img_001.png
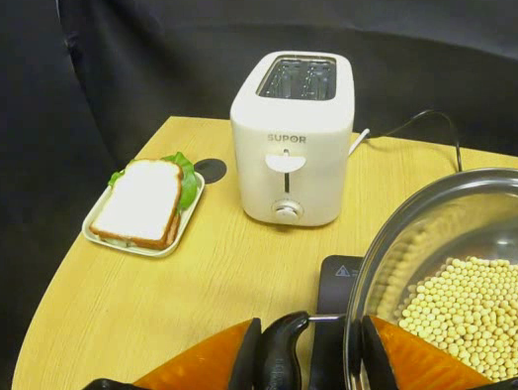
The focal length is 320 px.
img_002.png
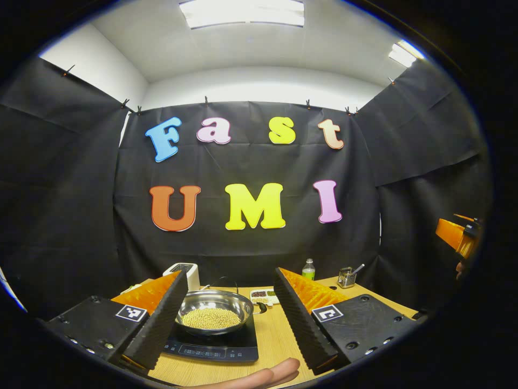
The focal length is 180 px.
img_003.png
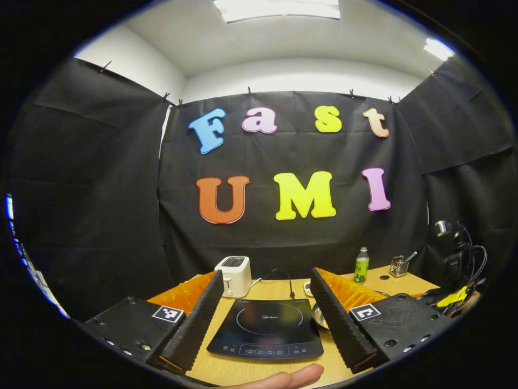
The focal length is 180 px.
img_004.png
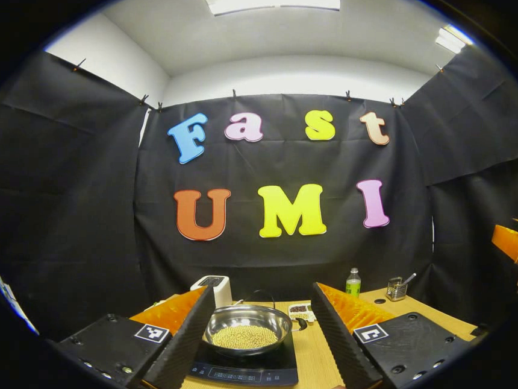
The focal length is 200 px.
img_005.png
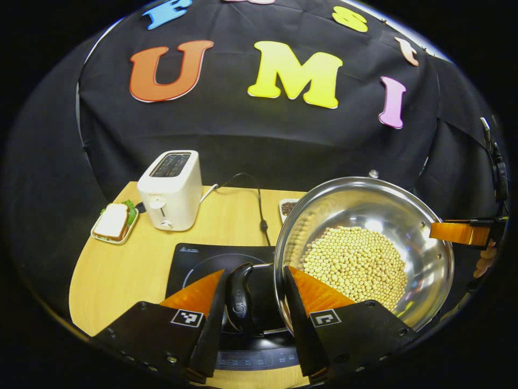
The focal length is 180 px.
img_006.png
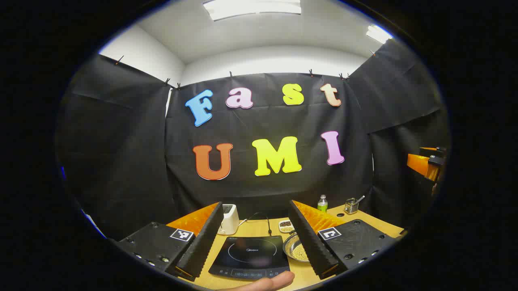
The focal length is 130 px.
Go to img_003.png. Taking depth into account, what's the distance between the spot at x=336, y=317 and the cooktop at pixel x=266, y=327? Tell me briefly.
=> approx 42.1 centimeters
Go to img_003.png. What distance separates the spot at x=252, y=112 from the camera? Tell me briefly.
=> I'd estimate 104.5 centimeters.
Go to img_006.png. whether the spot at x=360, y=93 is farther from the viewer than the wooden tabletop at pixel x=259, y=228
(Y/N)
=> Y
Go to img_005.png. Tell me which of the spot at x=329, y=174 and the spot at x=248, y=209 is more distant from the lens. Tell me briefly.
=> The farther one is the spot at x=329, y=174.
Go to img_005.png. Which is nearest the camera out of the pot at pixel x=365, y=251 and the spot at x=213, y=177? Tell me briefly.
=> The pot at pixel x=365, y=251, by the look of it.
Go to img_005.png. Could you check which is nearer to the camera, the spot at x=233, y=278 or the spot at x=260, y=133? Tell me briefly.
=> It's the spot at x=233, y=278.
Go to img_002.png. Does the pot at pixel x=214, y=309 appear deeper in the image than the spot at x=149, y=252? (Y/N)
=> N
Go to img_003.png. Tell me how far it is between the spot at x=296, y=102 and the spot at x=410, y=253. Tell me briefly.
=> ~137.2 centimeters
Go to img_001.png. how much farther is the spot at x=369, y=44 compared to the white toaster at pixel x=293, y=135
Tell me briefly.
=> Around 20.7 centimeters deeper.
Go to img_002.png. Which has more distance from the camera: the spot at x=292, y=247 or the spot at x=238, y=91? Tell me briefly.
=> the spot at x=238, y=91
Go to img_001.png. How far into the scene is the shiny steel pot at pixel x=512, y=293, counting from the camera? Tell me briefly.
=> Around 17.4 centimeters.
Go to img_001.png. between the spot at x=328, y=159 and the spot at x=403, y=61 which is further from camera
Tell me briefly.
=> The spot at x=403, y=61 is deeper.
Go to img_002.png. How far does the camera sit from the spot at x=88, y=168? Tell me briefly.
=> Its depth is about 57.8 centimeters.
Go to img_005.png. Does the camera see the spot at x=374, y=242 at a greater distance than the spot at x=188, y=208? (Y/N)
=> N
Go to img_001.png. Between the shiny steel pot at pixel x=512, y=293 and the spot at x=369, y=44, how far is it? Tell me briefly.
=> About 49.4 centimeters, straight-line.
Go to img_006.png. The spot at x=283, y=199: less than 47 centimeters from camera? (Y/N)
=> N
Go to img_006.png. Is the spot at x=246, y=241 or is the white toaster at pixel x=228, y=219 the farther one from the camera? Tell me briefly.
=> The white toaster at pixel x=228, y=219.
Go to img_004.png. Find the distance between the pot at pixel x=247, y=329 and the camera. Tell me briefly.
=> Depth: 43.8 centimeters.
